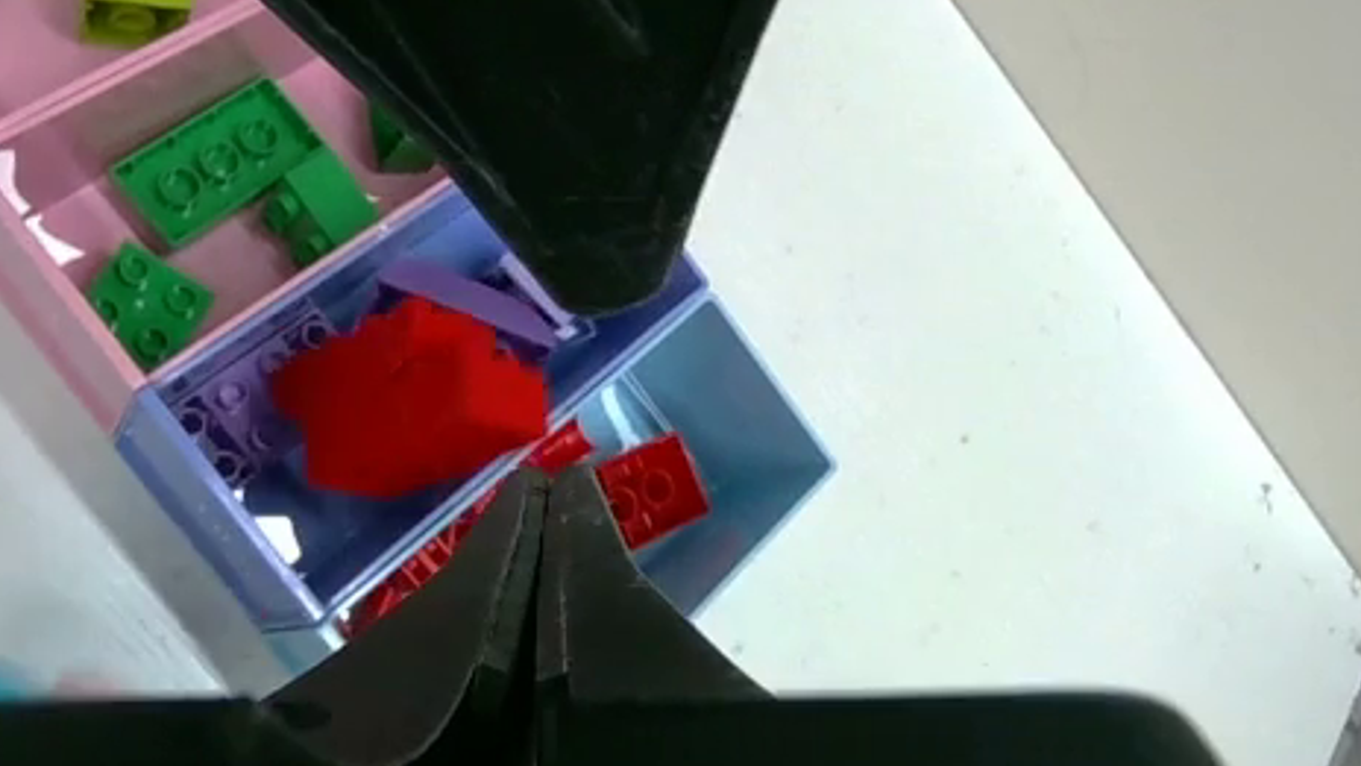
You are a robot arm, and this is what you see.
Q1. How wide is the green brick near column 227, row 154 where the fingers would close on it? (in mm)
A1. Roughly 31 millimetres.

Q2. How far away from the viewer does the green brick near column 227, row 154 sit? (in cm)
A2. Roughly 37.7 centimetres.

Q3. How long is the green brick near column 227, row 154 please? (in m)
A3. Roughly 0.062 metres.

